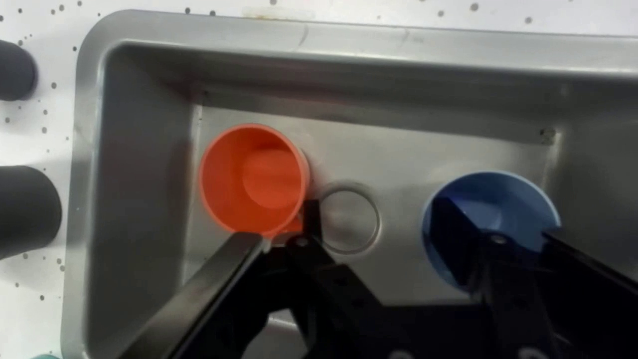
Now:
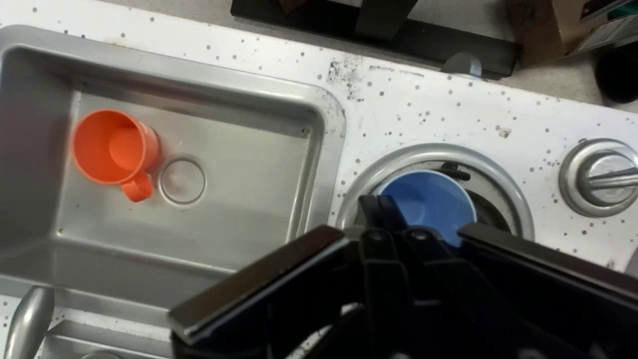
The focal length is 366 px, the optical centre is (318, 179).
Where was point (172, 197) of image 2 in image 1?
[333, 245]
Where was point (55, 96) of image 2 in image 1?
[171, 115]
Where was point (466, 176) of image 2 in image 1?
out of view
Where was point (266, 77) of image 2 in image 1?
[546, 36]
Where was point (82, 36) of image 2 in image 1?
[212, 12]
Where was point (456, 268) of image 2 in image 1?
on the gripper
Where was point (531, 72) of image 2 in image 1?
out of view
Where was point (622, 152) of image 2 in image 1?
out of view
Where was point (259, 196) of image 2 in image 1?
hidden
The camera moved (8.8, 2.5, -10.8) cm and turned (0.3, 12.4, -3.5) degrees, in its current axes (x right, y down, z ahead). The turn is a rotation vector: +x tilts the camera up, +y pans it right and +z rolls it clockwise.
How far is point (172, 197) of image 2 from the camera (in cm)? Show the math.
In image 1: (333, 245)
Lens distortion: small
Corrected for the turn = (333, 245) rotated by (-0.3, -12.4, 3.5) degrees = (249, 246)
Disparity in x = 249 − 172 = 77 px
Pixels from centre = 249 − 318 = -69 px
Depth = (focal length × move right − pixels from centre × move ahead) ÷ disparity = (366 × 8.8 − (-69) × (-10.8)) ÷ 77 = (3220.8 − 745.2) ÷ 77 = 2475.6 ÷ 77 = 32.2 cm
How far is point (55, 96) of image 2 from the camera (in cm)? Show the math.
In image 1: (171, 115)
Lens distortion: small
Corrected for the turn = (171, 115) rotated by (-0.3, -12.4, 3.5) degrees = (74, 97)
Disparity in x = 74 − 55 = 19 px
Pixels from centre = 74 − 318 = -244 px
Depth = (focal length × move right − pixels from centre × move ahead) ÷ disparity = (366 × 8.8 − (-244) × (-10.8)) ÷ 19 = (3220.8 − 2635.2) ÷ 19 = 585.6 ÷ 19 = 30.8 cm
